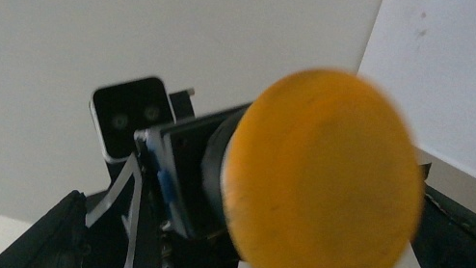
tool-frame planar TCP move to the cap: right: 1 inch, up: 1 inch
